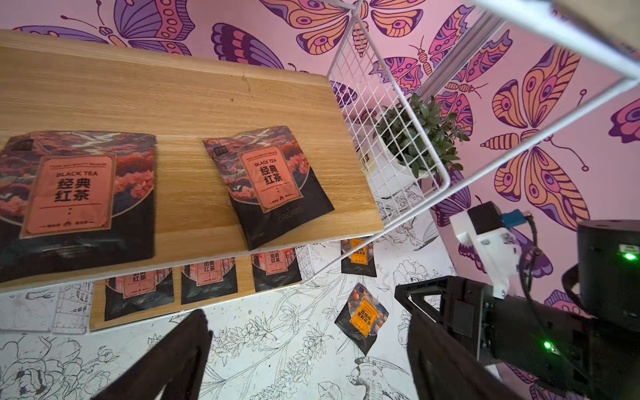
<question>Which way should I jog the tool to line it up with the orange-label tea bag at (72, 192), left or right?</question>
<answer>With the gripper as reference, the orange-label tea bag at (72, 192) sits to the left.</answer>
<question>Robot self-check: advance 10 centimeters in gripper direction; still short of the orange-label tea bag at (72, 192)? (yes/no)</question>
<answer>No.</answer>
<question>To center the gripper's aim on the orange-label tea bag at (72, 192), which vertical direction in the camera picture?</question>
<answer>In the camera picture, the vertical way to aim at the orange-label tea bag at (72, 192) is up.</answer>
